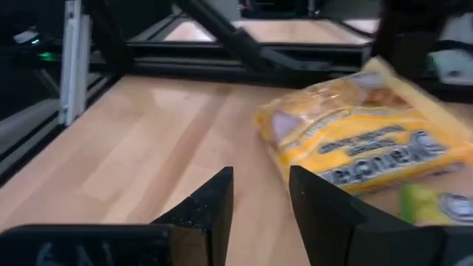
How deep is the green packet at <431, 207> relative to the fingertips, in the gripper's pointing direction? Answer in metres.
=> The green packet at <431, 207> is 0.013m ahead.
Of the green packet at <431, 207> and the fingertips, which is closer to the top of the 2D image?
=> The fingertips are closer to the top edge than the green packet at <431, 207>.
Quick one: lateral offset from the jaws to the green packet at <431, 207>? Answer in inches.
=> 3.8in right, approximately.
